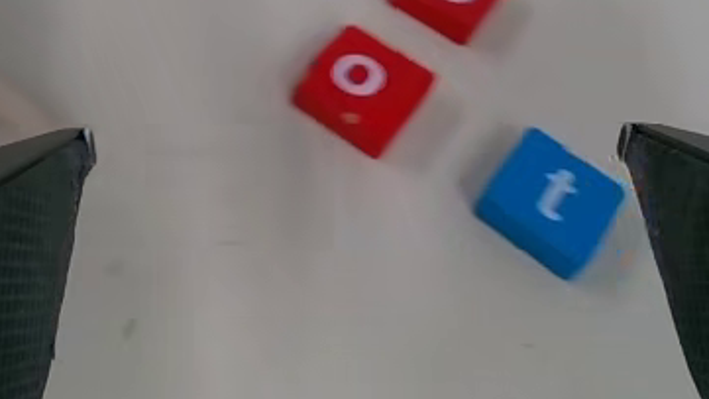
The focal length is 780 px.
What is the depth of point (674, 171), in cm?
9.1
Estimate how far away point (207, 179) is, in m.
0.20
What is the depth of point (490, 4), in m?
0.24
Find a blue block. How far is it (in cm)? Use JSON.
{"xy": [554, 205], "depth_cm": 19.9}
